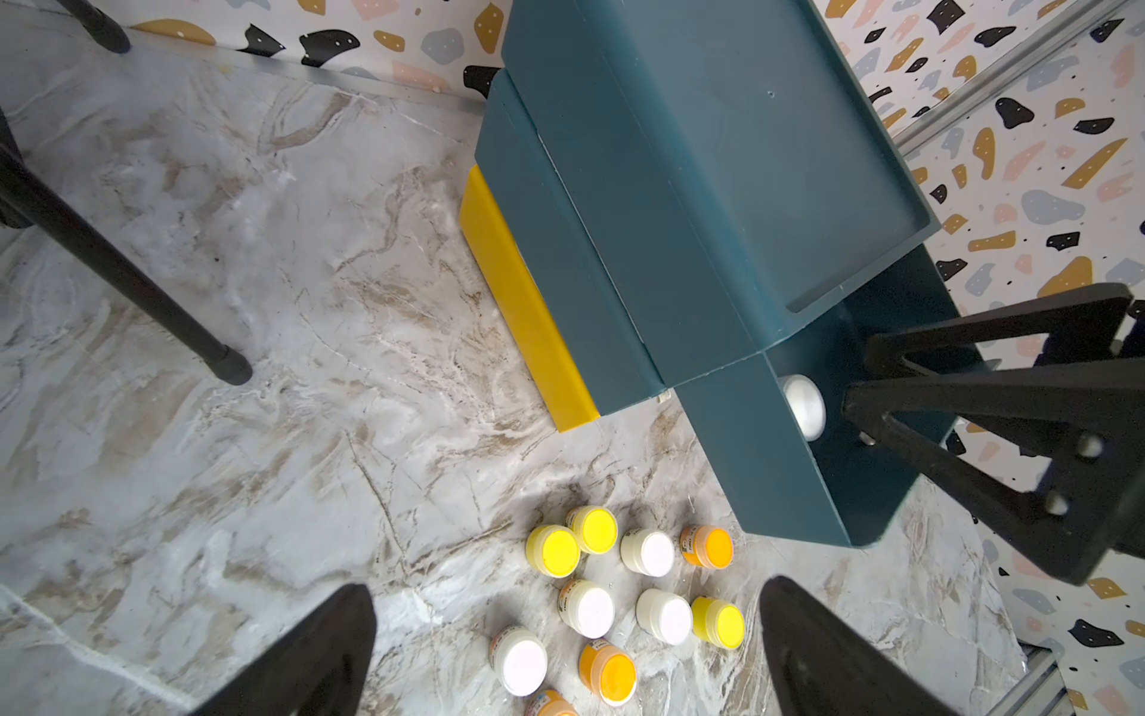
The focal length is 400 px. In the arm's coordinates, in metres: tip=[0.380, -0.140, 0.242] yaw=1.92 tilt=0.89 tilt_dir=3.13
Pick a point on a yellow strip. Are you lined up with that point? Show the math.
Yellow strip: pixel (526, 314)
Going straight down, the gripper lands at: (441, 553)
Error right in the image ≈ 0.041 m
Error up in the image ≈ 0.163 m
Image right, in the arm's axes = (cos(yaw), sin(yaw)) = (cos(1.92), sin(1.92)) = (-0.342, 0.940)
Image up, in the arm's axes = (-sin(yaw), cos(yaw)) = (-0.940, -0.342)
Move = error right × image right + error up × image up = 0.041 × (-0.342, 0.940) + 0.163 × (-0.940, -0.342) = (-0.167, -0.017) m
New position = tip + move = (0.380, -0.140) + (-0.167, -0.017) = (0.213, -0.157) m
Distance to move = √((-0.167)² + (-0.017)²) = 0.168 m
Lined up (within 0.02 m)? 0.168 ≥ 0.02, so no
